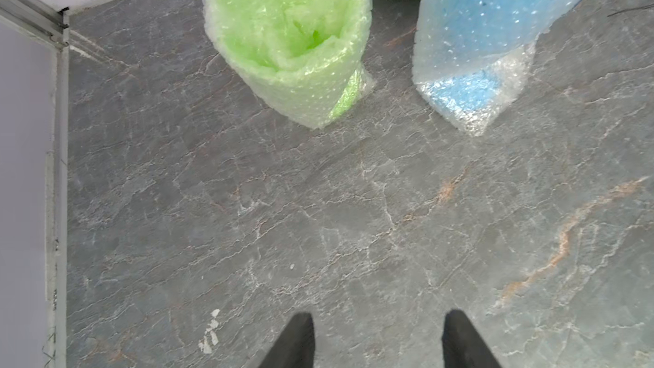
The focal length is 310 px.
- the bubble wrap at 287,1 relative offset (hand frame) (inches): 2 to the left / 3 up / 6 forward
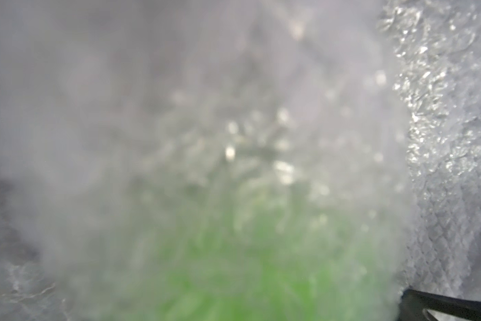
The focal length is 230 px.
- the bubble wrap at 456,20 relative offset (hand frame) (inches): 4 to the right / 4 up / 3 forward
